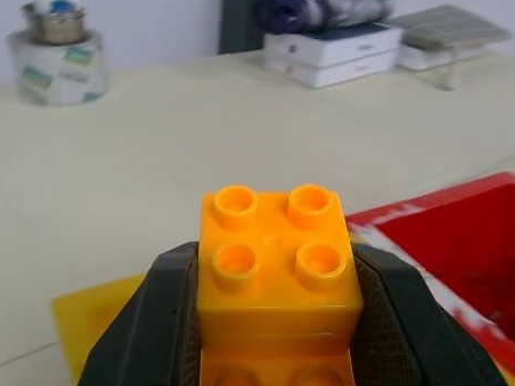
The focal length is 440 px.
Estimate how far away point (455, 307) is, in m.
0.15
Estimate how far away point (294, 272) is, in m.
0.08
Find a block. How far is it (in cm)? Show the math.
Position in the image: (278, 279)
Endpoints: (198, 268), (355, 268)
Span in the image = 355 - 198 = 157 px
Real span ≈ 3.0 cm
Depth = focal length × real span / span in the image = 440 × 3.0 / 157 = 8.4 cm
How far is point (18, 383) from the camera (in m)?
0.20
